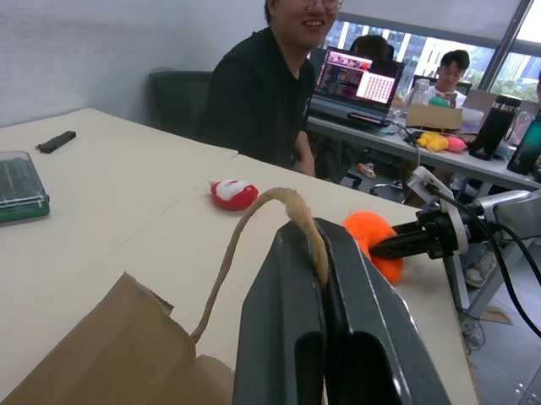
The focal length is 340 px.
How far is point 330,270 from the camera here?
69 mm

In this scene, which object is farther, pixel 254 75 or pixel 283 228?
pixel 254 75

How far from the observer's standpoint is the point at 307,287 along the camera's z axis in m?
0.063

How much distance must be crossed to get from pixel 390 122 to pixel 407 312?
1276 millimetres

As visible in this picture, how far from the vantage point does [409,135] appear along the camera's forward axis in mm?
1089

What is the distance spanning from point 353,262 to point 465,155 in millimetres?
1180

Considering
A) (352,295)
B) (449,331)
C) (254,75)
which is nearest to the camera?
(352,295)

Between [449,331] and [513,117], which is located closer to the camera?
[449,331]

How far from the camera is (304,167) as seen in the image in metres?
1.146

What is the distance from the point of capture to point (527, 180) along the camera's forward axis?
966 mm

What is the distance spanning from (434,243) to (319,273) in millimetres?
427

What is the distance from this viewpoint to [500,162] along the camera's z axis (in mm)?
1058

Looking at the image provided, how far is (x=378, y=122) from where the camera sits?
3.853 feet

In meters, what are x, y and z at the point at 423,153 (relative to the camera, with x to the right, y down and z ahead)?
(0.480, -0.160, 1.039)

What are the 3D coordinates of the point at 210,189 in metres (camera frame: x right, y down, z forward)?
(-0.102, -0.025, 0.578)

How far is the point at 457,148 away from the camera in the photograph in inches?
41.48

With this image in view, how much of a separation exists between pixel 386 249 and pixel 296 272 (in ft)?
1.388

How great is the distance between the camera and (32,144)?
2.179ft

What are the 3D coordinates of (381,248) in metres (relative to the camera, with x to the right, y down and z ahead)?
(0.154, 0.061, 0.460)

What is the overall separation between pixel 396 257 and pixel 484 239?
112 millimetres

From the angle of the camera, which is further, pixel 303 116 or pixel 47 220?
pixel 303 116

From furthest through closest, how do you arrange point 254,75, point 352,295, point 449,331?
1. point 254,75
2. point 449,331
3. point 352,295
